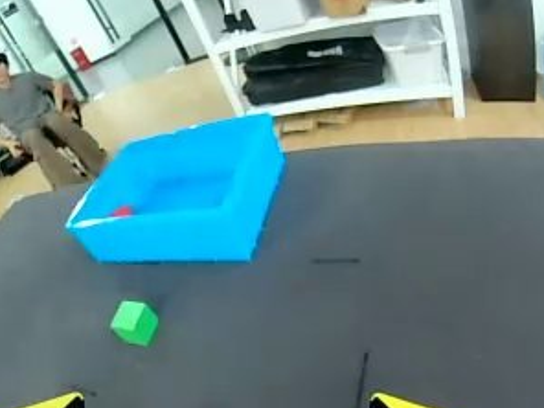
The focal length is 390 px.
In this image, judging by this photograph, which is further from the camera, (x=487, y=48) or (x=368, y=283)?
(x=487, y=48)

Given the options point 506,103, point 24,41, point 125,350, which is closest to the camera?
point 125,350

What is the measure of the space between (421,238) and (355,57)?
162.8 cm

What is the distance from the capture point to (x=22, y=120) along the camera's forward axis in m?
1.952

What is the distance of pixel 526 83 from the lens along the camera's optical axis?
154.7 cm

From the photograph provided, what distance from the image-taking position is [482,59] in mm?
1563

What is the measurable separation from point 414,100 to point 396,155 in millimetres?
1640

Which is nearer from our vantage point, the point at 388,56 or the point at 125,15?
the point at 388,56

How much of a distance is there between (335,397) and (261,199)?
22.0 centimetres

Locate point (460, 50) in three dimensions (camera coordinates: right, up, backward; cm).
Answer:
(100.6, 85.4, -180.3)

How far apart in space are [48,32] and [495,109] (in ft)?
13.733

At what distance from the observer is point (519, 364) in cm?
21.8

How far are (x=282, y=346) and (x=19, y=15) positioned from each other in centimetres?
457.2

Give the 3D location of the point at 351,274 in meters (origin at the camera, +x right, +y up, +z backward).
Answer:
(0.070, -0.060, -0.329)

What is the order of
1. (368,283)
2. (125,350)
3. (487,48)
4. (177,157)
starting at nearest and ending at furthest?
(368,283) → (125,350) → (177,157) → (487,48)

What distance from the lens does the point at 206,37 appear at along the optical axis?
1.748 meters

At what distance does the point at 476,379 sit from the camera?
0.223 meters

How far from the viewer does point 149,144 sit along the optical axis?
0.508 meters

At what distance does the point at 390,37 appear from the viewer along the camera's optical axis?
5.430 feet

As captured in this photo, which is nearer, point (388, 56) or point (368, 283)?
point (368, 283)

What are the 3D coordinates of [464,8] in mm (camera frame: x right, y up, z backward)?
(931, 981, -1552)

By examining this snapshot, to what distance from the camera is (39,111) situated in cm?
202.3

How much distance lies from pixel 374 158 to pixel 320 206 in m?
0.094
